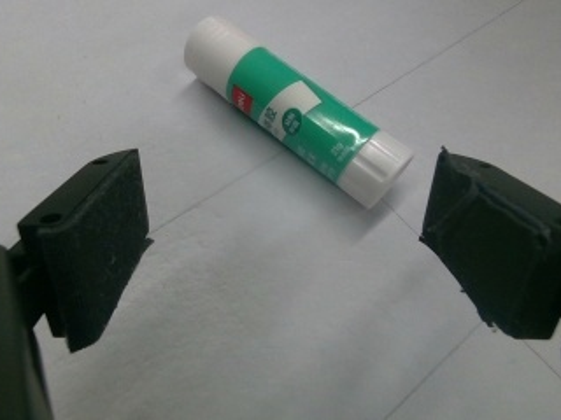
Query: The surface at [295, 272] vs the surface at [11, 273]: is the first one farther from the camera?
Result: Yes.
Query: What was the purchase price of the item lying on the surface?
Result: The price cannot be determined from the photograph.
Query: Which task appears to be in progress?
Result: Apparently grasping a glue stick
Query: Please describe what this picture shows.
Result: The picture shows a green and white glue stick lying on a pale surface marked with thin lines, with two dark gripper fingers at the left and right edges.
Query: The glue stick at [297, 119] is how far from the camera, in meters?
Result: It's about 0.134 m away.
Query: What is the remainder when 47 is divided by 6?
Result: Five
